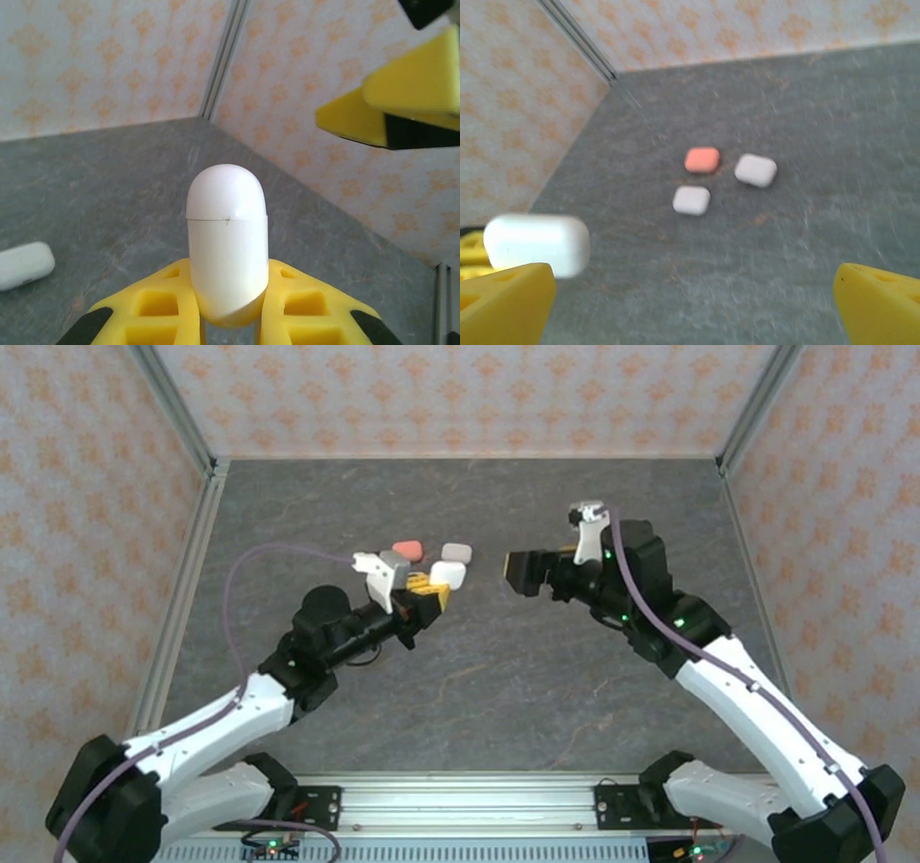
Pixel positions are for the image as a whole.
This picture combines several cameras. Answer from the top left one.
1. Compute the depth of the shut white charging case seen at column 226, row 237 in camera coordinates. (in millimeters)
66
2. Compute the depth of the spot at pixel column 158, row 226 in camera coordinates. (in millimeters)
439
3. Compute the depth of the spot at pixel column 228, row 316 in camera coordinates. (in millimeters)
66
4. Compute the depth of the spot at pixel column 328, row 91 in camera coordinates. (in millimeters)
683
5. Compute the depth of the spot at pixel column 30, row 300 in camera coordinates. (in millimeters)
292
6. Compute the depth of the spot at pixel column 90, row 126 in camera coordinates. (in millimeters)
629
